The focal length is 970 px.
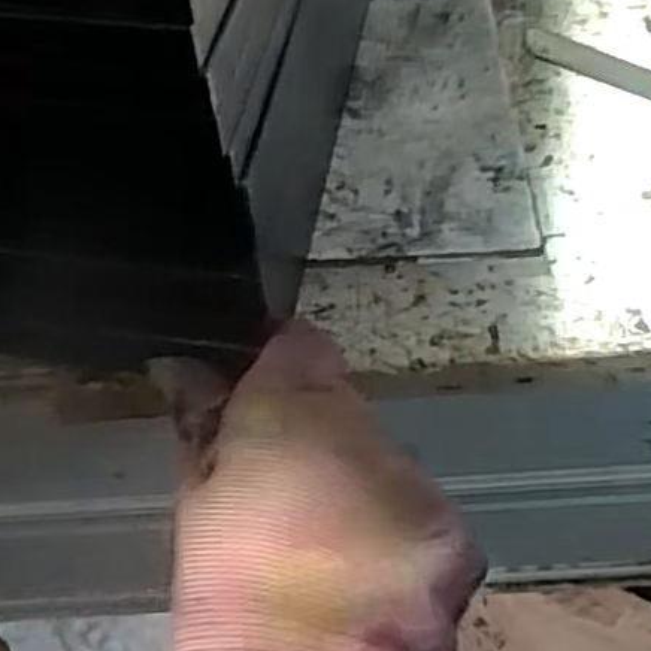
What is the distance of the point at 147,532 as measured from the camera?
48.7 cm

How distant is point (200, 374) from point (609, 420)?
20.5 centimetres

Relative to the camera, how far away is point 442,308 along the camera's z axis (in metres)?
0.33

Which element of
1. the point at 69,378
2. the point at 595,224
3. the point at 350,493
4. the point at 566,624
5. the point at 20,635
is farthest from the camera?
the point at 20,635

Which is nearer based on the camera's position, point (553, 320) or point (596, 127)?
point (553, 320)

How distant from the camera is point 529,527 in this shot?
1.650 feet

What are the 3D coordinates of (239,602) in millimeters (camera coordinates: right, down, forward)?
(-21, 67, 239)

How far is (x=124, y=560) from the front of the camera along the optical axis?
20.11 inches

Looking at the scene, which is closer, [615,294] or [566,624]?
[615,294]

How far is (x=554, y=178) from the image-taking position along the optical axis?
36.5 centimetres

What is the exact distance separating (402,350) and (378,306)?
0.062ft

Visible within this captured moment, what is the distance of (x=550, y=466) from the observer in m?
0.45

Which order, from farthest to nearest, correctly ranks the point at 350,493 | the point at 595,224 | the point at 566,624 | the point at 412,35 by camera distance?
the point at 566,624
the point at 412,35
the point at 595,224
the point at 350,493

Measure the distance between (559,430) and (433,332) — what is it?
0.13m

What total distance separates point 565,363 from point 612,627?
41.1 cm

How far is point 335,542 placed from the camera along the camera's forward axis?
0.785 feet

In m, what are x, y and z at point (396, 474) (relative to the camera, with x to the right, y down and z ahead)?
(0.018, 0.037, 0.249)

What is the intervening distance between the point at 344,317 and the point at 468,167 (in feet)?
0.24

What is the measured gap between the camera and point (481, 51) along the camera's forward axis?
1.276ft

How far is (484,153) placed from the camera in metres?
0.36

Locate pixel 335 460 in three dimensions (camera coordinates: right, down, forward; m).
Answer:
(0.002, 0.033, 0.244)

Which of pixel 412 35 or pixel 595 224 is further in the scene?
pixel 412 35

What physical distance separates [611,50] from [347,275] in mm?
165
